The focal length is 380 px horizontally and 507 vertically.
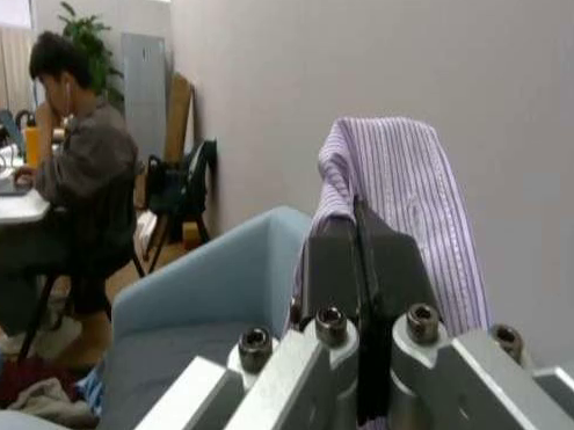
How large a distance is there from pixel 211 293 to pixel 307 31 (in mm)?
837

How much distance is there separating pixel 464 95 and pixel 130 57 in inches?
141.07

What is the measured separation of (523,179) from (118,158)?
4.677 ft

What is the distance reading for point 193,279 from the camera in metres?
1.36

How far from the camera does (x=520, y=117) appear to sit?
663 mm

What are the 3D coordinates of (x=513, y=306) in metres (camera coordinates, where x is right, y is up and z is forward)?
(0.430, -0.130, 0.677)

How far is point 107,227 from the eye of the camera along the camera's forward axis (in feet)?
5.42

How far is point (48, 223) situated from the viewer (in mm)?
1569

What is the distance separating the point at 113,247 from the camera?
1709 millimetres

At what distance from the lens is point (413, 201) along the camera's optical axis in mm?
154

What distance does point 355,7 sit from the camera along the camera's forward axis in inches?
46.08

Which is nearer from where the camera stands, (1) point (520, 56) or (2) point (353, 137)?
(2) point (353, 137)

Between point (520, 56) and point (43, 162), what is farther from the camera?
point (43, 162)

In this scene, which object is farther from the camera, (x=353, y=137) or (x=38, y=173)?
(x=38, y=173)

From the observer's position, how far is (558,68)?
59.6cm

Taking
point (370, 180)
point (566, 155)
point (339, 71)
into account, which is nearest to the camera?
point (370, 180)

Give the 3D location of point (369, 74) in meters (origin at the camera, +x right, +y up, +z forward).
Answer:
(0.245, 0.310, 1.105)

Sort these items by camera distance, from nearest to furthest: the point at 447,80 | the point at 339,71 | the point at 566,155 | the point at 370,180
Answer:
the point at 370,180 < the point at 566,155 < the point at 447,80 < the point at 339,71

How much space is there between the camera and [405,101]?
0.96 metres

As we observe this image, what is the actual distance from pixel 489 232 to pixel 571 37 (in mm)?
289

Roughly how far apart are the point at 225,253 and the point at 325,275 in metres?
1.31

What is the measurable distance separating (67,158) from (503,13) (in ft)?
4.77

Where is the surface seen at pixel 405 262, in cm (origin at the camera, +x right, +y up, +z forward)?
(3.5, -1.1, 10.9)
